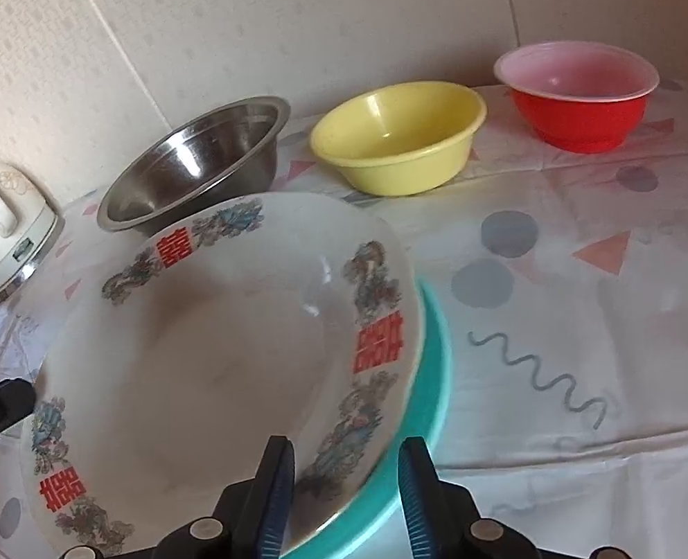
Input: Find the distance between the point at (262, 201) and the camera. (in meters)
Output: 0.227 m.
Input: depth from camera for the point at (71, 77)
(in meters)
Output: 0.393 m.
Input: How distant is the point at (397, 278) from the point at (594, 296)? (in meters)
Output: 0.097 m.
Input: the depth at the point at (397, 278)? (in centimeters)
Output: 15.6 cm.
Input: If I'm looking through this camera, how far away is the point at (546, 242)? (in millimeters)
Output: 203 mm.
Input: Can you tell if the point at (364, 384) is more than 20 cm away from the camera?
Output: No.
